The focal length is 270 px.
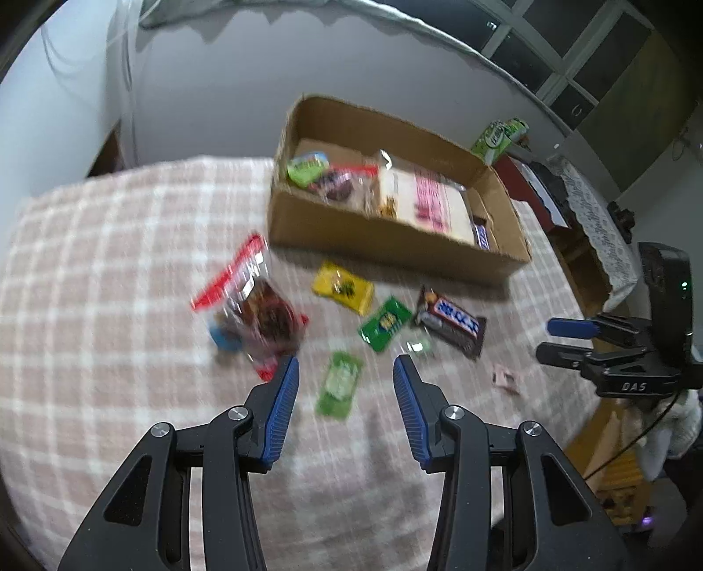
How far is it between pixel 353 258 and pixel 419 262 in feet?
0.195

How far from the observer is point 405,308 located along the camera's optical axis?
0.223m

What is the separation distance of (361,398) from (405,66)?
29.02 inches

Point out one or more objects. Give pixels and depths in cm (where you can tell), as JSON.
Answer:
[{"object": "pink checked cloth", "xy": [110, 272]}, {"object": "yellow packet", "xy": [343, 288], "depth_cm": 21.0}, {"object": "clear red-topped bag", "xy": [259, 312]}, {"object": "cardboard box", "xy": [377, 232], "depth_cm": 19.3}, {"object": "grey wall", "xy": [219, 96], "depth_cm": 46.4}]

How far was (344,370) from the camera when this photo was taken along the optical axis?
0.615ft

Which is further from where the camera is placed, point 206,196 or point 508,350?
point 508,350

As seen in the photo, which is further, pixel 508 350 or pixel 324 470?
pixel 508 350

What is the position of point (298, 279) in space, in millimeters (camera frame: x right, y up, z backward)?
(-37, 10, -209)

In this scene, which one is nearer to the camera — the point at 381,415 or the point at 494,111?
the point at 381,415

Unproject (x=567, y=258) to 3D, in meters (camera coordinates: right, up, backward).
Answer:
(1.270, 0.193, -1.161)

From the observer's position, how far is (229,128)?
559mm

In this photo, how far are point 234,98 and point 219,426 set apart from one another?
692 mm

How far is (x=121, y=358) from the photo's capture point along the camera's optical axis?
0.135 m

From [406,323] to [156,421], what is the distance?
0.678 feet

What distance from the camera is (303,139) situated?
27.8cm

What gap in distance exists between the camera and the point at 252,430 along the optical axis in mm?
72

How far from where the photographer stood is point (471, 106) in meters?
0.634

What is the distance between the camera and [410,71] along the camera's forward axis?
1.688ft
